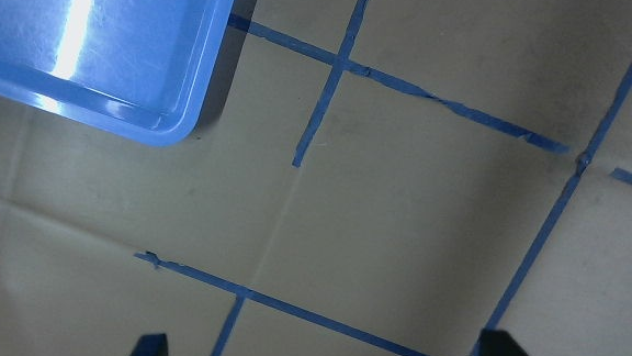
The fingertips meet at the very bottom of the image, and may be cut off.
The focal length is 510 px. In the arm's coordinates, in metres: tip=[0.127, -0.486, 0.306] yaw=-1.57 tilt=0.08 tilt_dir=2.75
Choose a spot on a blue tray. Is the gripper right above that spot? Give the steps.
Blue tray: pixel (81, 8)
Spot straight below the gripper: (306, 160)
Gap right in the picture ≈ -0.192 m
Gap up in the picture ≈ 0.139 m
Picture right, in the arm's axes = (cos(yaw), sin(yaw)) = (cos(-1.57), sin(-1.57)) = (0.001, -1.000)
Picture up, in the arm's axes = (-sin(yaw), cos(yaw)) = (1.000, 0.001)
Move = gap right × picture right + gap up × picture up = -0.192 × (0.001, -1.000) + 0.139 × (1.000, 0.001) = (0.139, 0.192) m
Target = tip + move = (0.127, -0.486) + (0.139, 0.192) = (0.266, -0.294) m
Distance to move = √(0.139² + 0.192²) = 0.237 m
Lined up (within 0.02 m)? 0.237 ≥ 0.02, so no
